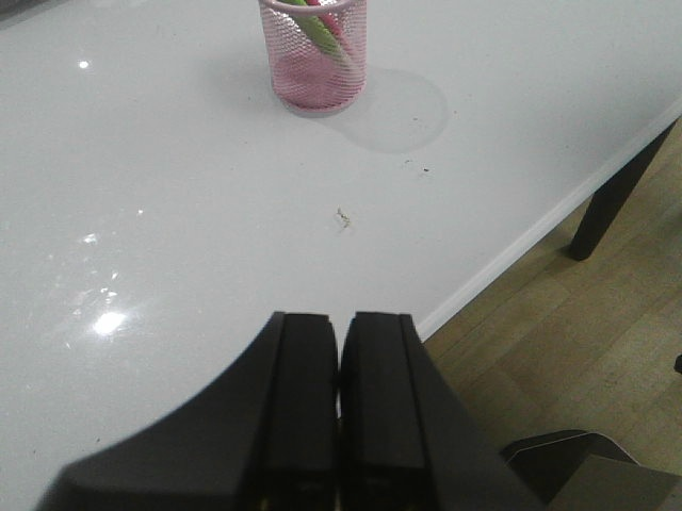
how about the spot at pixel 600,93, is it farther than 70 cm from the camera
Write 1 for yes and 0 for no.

0

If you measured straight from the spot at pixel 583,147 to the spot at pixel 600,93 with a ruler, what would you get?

about 6.2 cm

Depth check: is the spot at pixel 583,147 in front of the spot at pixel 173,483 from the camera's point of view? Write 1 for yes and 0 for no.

0

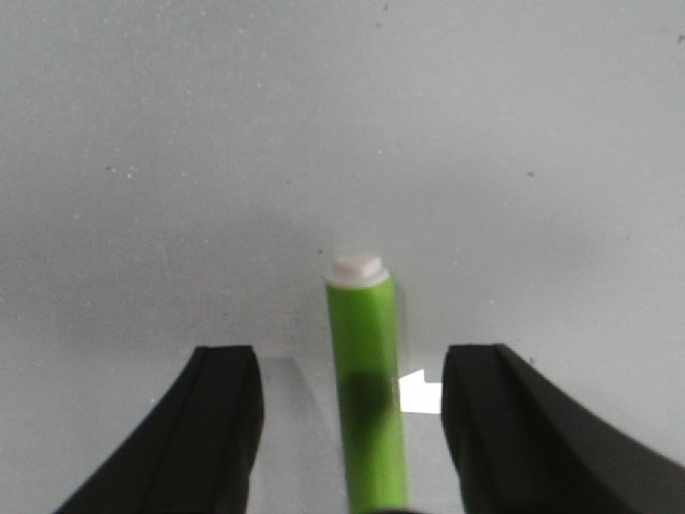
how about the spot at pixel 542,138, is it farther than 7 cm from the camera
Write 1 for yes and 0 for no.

1

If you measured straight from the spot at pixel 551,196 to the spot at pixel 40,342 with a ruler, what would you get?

about 13.4 cm

